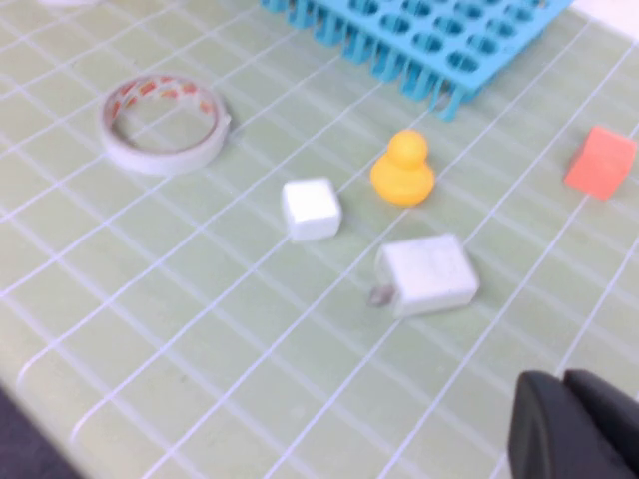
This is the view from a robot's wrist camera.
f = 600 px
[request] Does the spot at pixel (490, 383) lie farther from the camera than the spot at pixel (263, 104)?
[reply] No
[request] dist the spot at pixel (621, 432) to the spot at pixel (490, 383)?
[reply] The estimated distance from the spot at pixel (490, 383) to the spot at pixel (621, 432) is 12.1 inches.
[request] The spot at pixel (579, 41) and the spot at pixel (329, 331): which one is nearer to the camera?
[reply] Between the spot at pixel (329, 331) and the spot at pixel (579, 41), the nearer to the camera turns out to be the spot at pixel (329, 331).
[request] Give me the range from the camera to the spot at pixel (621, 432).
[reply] From the lens, the spot at pixel (621, 432) is about 3.5 inches away.
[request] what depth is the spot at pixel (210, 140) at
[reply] The photo places the spot at pixel (210, 140) at a depth of 17.7 inches.
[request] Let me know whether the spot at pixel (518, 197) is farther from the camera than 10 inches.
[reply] Yes
